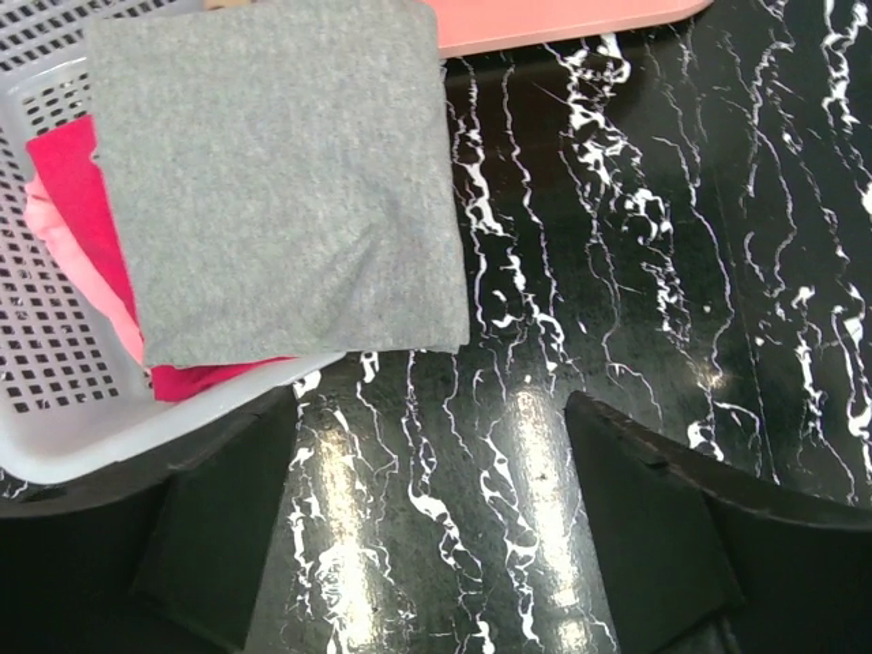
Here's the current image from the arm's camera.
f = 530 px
Question: Vertically in the image, from the grey cloth seen at (274, 135) to the white perforated basket seen at (79, 412): up or down?
Answer: down

Question: In the wrist camera image, does the white perforated basket seen at (79, 412) need to be moved right or left to be at the grey cloth seen at (274, 135)?
Answer: right

